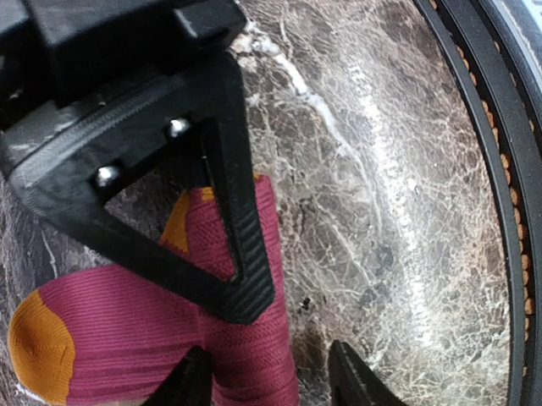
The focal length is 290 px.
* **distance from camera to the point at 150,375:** 12 cm
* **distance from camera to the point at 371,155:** 12 cm
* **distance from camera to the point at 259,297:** 10 cm
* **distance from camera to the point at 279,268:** 11 cm
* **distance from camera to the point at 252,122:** 13 cm
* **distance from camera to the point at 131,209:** 13 cm
